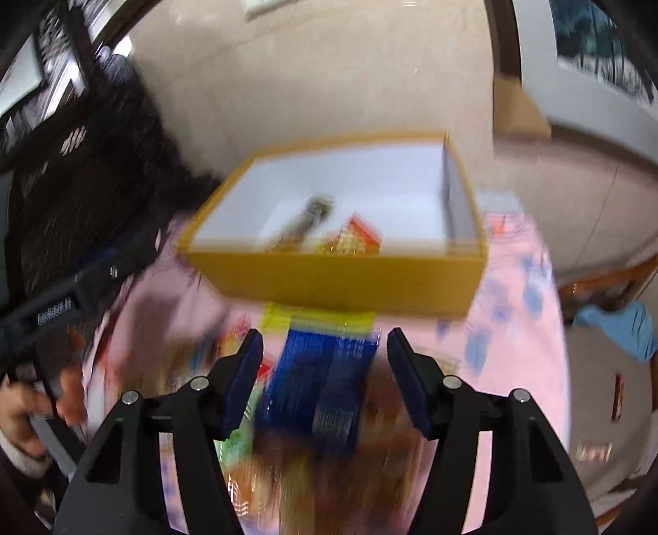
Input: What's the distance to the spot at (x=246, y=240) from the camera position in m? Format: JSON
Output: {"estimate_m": 0.402}
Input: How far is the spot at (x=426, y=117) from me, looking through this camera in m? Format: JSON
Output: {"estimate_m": 0.319}
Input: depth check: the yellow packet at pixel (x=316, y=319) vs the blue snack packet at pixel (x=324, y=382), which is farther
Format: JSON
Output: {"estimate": "yellow packet"}
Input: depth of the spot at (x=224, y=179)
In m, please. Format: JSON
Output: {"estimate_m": 0.507}
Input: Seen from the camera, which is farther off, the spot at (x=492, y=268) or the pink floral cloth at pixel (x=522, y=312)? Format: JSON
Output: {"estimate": "spot at (x=492, y=268)"}
